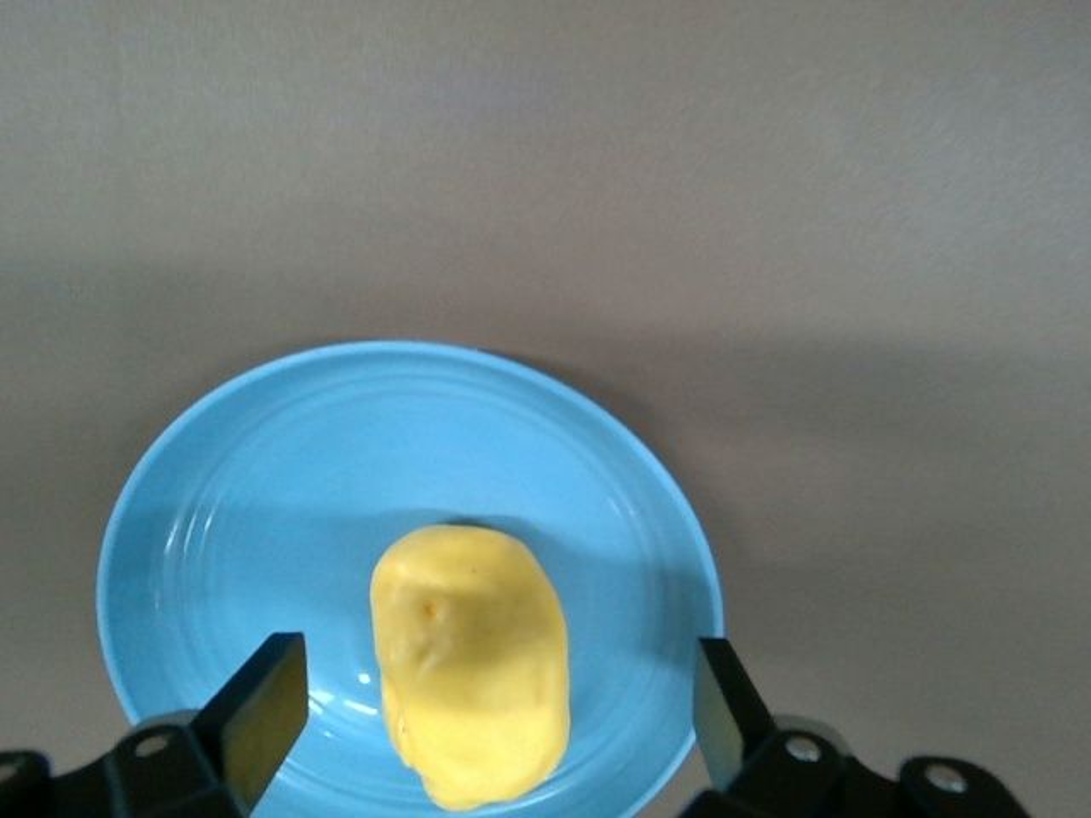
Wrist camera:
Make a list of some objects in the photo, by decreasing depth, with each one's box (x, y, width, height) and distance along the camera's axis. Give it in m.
1. blue plate: [97, 341, 626, 477]; 0.217 m
2. yellow dough lump: [370, 525, 199, 284]; 0.195 m

